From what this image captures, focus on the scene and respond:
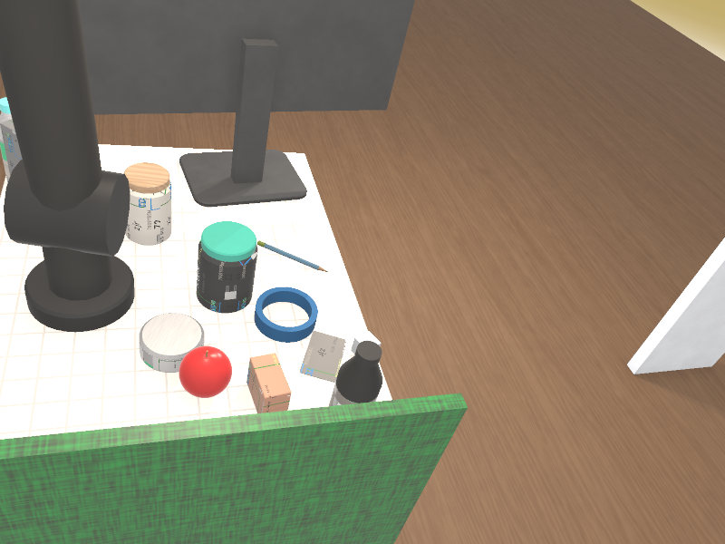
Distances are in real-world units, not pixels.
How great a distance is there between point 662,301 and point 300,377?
1.892 meters

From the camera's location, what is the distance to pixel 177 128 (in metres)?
2.475

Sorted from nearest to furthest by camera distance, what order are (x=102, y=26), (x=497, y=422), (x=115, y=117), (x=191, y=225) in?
(x=102, y=26)
(x=191, y=225)
(x=497, y=422)
(x=115, y=117)

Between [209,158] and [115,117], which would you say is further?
[115,117]

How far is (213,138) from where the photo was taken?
247.7 centimetres

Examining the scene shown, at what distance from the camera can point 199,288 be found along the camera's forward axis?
892 millimetres

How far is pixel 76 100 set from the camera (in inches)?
24.88

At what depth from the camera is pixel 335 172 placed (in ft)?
8.130

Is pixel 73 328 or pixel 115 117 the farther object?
pixel 115 117

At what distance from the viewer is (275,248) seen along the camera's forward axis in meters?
1.035

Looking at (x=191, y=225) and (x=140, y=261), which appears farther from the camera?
(x=191, y=225)

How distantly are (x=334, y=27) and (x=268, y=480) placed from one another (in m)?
0.759

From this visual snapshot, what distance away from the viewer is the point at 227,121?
260.5cm

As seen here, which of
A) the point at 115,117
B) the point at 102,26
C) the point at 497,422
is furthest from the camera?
the point at 115,117

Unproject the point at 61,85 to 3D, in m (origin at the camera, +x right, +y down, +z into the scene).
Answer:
(-0.304, -0.188, 0.608)

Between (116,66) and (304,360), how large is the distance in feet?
1.781

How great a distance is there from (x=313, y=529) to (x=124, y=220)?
0.481 metres

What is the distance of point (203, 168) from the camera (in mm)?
1165

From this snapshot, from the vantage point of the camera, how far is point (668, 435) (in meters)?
1.785

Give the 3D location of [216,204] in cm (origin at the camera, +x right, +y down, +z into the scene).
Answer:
(-26.6, -12.3, 109.4)

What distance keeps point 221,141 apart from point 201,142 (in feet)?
0.268

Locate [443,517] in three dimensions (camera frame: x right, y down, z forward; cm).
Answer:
(19.4, 58.5, 143.8)

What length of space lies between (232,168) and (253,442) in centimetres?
66.6
